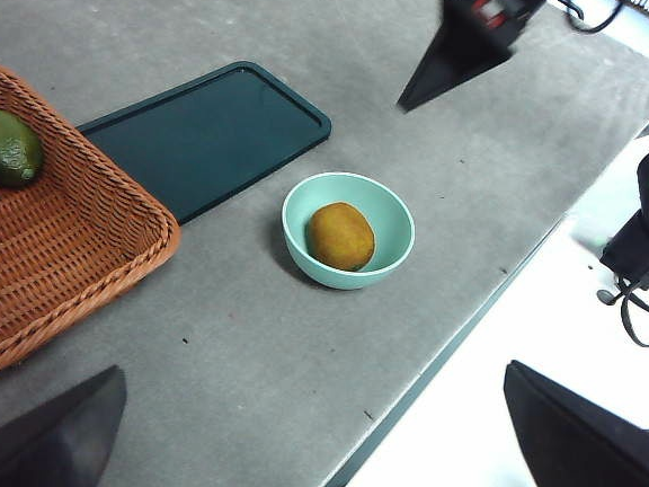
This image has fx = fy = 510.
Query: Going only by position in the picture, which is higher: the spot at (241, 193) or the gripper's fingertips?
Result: The spot at (241, 193).
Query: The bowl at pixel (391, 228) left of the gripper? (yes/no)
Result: No.
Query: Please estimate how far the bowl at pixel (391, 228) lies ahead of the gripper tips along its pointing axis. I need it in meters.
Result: Approximately 0.361 m.
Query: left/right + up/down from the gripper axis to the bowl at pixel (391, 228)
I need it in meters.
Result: Right 0.070 m and down 0.077 m.
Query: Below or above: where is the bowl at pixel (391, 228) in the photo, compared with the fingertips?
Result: Above.
